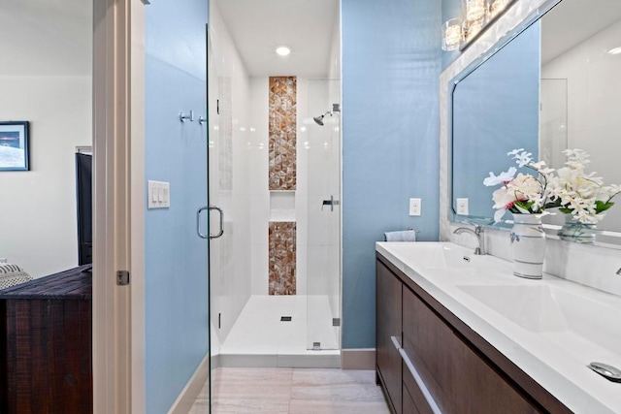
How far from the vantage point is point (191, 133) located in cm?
178

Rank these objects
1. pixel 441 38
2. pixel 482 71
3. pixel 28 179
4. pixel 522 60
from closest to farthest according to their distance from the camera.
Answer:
pixel 522 60 → pixel 482 71 → pixel 441 38 → pixel 28 179

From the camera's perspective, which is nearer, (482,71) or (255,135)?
(482,71)

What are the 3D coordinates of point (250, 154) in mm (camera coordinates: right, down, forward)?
(-711, -624, 3586)

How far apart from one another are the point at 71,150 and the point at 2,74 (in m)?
1.06

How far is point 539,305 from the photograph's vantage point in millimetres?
973

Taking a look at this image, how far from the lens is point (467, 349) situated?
2.65 ft

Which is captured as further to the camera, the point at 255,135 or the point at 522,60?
the point at 255,135

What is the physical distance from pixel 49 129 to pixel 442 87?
4187 millimetres

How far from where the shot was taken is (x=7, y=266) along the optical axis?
2.59 metres

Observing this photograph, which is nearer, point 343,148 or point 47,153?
point 343,148

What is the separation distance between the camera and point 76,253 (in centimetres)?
352

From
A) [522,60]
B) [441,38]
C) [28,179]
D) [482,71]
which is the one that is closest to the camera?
[522,60]

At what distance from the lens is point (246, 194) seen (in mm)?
3471

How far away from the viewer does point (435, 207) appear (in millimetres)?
2168

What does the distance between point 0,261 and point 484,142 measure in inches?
177

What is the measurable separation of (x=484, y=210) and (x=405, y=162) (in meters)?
0.66

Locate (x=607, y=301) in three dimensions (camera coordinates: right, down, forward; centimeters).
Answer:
(84, 27, 85)

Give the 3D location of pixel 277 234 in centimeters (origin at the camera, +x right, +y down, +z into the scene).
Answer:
(-40, 33, 367)

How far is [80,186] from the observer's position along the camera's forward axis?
1499 millimetres

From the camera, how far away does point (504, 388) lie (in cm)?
65

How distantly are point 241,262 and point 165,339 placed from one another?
1.65 meters

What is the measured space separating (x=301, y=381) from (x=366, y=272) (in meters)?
0.84
